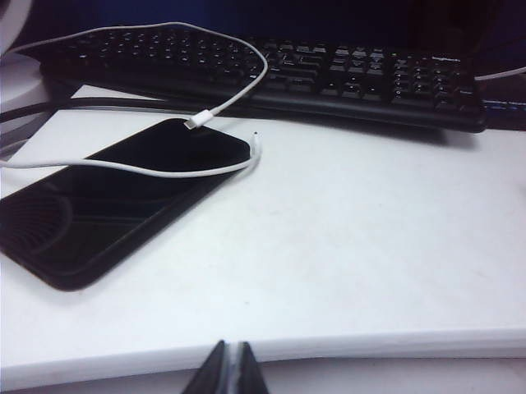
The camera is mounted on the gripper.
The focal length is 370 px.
The black phone seen at (108, 206) on the left side of the tool?
Answer: Yes.
How far away from the fingertips is the keyboard seen at (271, 74)? Report lengths in cm. Tell me briefly.
Answer: Roughly 32.1 centimeters.
if the hand moves 21 centimeters straight ahead, does it still fall short of the black phone seen at (108, 206)
Answer: No.
